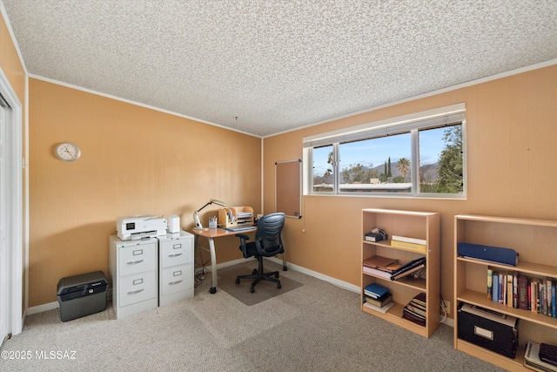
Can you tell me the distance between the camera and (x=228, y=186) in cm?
416

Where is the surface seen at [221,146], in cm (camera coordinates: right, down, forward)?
(-102, -70, 407)

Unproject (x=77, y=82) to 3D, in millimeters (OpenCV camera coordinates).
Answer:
(-2234, -1154, 2539)

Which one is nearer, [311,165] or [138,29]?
[138,29]

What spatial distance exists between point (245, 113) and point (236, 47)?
5.12 ft

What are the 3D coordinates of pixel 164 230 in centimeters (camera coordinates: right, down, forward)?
(-145, 57, 291)

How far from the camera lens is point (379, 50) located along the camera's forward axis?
71.5 inches

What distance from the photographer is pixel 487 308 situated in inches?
77.3

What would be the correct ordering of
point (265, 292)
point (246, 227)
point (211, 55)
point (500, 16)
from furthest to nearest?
point (246, 227), point (265, 292), point (211, 55), point (500, 16)

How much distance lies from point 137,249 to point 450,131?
372 cm

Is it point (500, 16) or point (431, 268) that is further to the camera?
point (431, 268)

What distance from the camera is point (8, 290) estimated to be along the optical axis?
2.04 meters

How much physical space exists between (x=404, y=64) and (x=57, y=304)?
4.36 m

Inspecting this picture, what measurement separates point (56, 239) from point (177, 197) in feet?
4.60

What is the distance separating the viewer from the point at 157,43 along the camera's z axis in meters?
1.79

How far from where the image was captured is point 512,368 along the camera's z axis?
5.85 ft

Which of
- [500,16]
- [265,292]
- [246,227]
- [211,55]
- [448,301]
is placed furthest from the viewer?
[246,227]

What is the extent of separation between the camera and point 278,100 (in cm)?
287

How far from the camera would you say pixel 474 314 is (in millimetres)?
2006

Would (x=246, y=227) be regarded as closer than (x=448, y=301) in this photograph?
No

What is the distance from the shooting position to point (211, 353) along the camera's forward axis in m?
1.94

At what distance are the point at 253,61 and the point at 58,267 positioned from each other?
3.06 m

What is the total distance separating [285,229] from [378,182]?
1.85 metres
